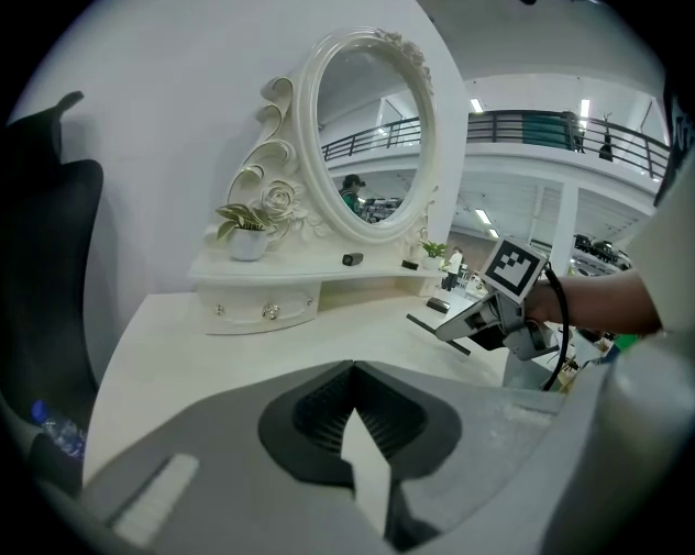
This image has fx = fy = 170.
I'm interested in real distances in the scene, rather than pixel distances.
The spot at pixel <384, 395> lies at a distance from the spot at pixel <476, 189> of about 4306 millimetres.
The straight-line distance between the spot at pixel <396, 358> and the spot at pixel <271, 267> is 222 millimetres.
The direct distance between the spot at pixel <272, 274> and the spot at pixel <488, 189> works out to 4109 millimetres.
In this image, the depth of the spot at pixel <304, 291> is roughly 242 millimetres.
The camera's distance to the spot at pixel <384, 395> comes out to 73 millimetres.
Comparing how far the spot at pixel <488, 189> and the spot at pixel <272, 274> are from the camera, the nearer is the spot at pixel <272, 274>.
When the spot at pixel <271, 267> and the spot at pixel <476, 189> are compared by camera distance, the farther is the spot at pixel <476, 189>.
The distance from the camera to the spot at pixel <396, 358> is 224 millimetres.
